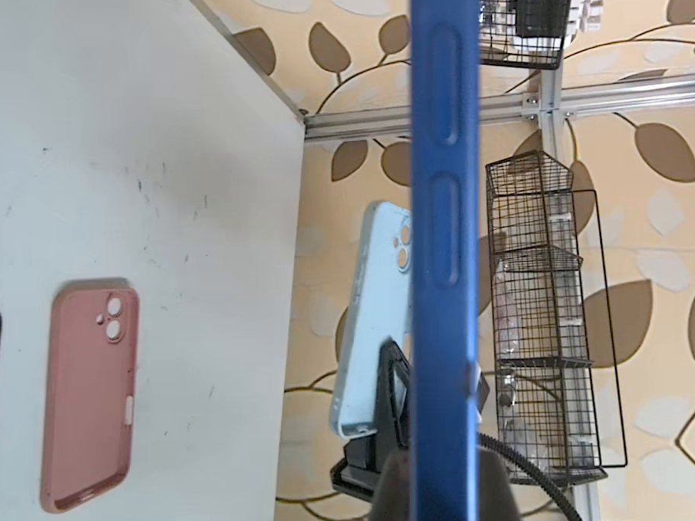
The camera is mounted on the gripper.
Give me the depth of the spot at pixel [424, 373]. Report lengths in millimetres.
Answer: Looks like 63 mm.
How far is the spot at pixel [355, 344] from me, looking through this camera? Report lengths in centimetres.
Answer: Roughly 36.1 cm from the viewpoint.
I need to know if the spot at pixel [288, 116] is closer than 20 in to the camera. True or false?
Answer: False
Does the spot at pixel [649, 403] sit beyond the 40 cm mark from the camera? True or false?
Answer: True
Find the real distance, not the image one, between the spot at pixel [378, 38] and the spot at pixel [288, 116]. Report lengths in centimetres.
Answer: Just about 19.7 cm.
